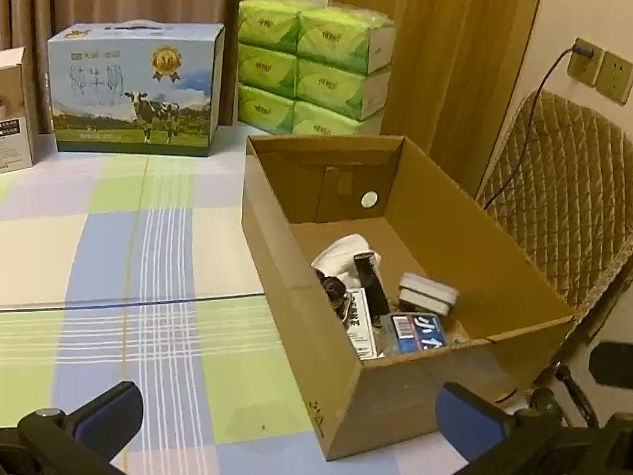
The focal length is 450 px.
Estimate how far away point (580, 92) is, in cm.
72.9
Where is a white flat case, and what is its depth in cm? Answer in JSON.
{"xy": [428, 289], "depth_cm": 44.3}
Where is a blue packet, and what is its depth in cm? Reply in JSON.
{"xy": [414, 337], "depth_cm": 38.4}
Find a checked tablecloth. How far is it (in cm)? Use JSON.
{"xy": [33, 280], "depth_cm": 45.7}
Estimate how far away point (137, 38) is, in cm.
56.8
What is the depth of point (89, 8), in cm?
120.4
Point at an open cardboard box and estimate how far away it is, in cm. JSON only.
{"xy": [339, 376], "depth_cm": 29.7}
